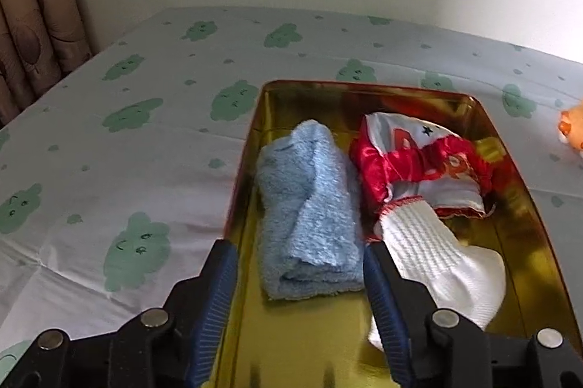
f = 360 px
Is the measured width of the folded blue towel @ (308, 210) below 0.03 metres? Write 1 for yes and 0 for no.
0
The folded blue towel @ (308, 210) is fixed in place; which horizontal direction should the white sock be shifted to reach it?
left
